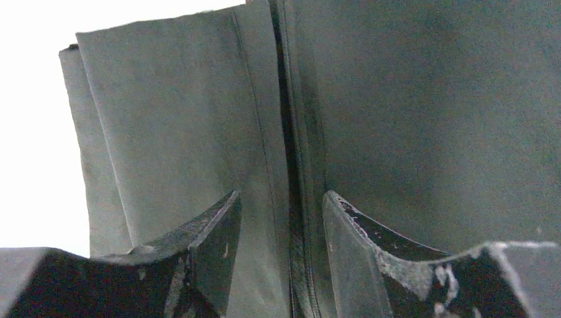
Give an estimate of the distance between the surface at x=335, y=202 and the surface at x=520, y=22. [inches] Digits only. 3.7
What is the distance between the camera and the surface at x=310, y=248? [inches] Digits only. 5.7
Compared with the surface at x=28, y=203, is the surface at x=335, y=202 closer to the camera? Yes
The surface at x=61, y=214 is it farther from camera than the surface at x=124, y=160? Yes
Between the surface at x=456, y=222 and the surface at x=61, y=214, how far is it? [inches] Digits only. 12.8
